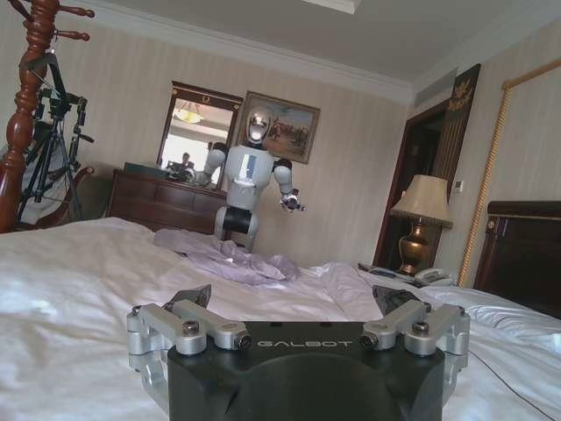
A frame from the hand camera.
Question: Calculate the distance from the dark dresser @ column 166, row 201 to the spot at column 365, row 134.
Answer: about 218cm

Question: Given 200cm, is the dark dresser @ column 166, row 201 nearer the camera than that?
Answer: no

Question: How far off is the spot at column 365, row 134 from whoever took this picture?
Answer: about 373cm

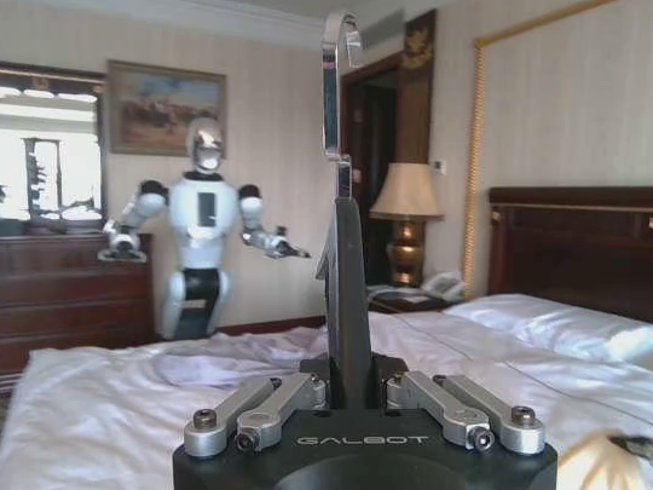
Question: Calculate the distance from the spot at column 641, row 22 to the spot at column 532, row 240.
Answer: about 97cm

Question: Given 290cm, is the spot at column 272, row 153 nearer the camera than that?
Answer: no

Question: How far off is the spot at column 641, row 22 from whoever took this picture?
Answer: about 189cm

